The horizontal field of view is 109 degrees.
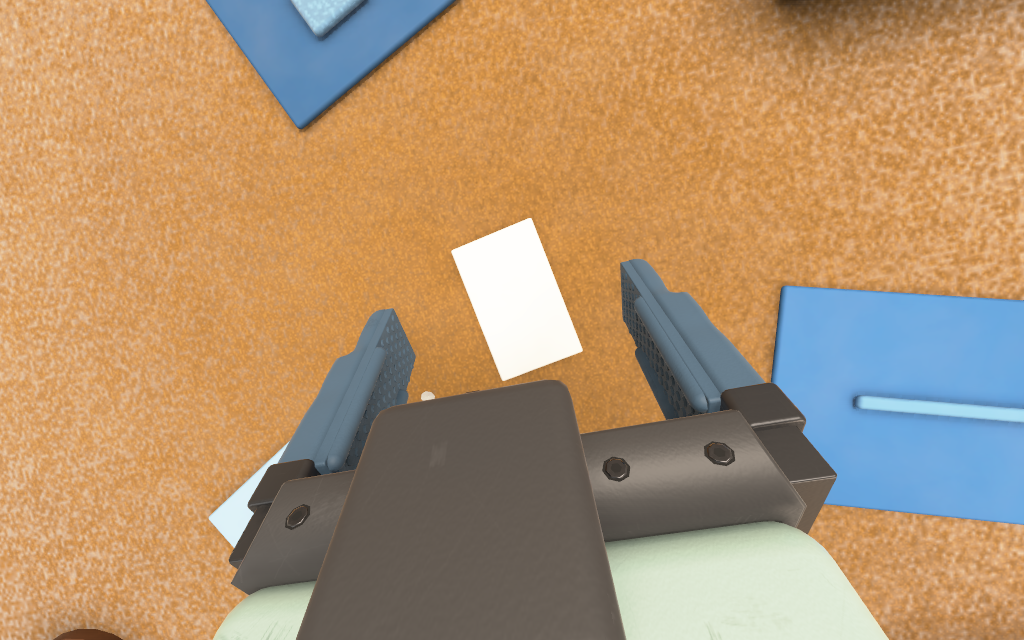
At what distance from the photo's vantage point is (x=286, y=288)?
0.244m

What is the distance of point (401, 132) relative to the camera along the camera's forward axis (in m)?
0.233

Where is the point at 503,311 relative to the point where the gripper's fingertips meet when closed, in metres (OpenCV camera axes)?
(-0.005, -0.002, 0.072)

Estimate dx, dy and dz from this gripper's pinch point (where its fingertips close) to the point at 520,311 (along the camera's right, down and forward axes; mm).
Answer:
(6, -2, 71)

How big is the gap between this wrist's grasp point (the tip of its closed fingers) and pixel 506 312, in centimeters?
7.2

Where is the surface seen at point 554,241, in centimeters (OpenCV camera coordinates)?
(2.7, -4.9, 22.8)

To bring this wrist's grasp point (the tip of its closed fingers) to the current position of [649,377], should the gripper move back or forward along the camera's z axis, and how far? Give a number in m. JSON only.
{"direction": "back", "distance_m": 0.034}

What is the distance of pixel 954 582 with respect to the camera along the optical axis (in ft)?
0.717

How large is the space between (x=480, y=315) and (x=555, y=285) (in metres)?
0.051

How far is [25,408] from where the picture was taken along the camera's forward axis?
10.39 inches

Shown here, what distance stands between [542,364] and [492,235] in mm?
87

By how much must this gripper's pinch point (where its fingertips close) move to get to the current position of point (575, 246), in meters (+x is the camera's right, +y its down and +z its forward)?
(0.040, -0.043, 0.069)

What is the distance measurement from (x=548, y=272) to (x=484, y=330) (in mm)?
54

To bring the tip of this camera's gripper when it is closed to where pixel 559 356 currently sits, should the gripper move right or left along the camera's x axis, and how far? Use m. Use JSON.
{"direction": "right", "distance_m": 0.031}

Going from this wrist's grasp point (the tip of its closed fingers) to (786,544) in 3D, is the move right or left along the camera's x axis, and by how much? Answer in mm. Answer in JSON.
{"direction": "right", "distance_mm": 38}

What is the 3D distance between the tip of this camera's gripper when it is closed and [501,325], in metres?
0.073

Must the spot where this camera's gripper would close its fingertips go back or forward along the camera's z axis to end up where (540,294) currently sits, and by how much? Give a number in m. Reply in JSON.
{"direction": "forward", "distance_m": 0.070}

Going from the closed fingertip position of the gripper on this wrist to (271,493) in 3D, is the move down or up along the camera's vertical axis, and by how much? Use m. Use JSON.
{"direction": "down", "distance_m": 0.044}

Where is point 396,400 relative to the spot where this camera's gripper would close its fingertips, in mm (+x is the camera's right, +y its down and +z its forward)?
(-43, 34, -19)

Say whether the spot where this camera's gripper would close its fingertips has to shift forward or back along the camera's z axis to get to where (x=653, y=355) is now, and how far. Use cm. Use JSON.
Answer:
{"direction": "back", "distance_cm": 3.6}
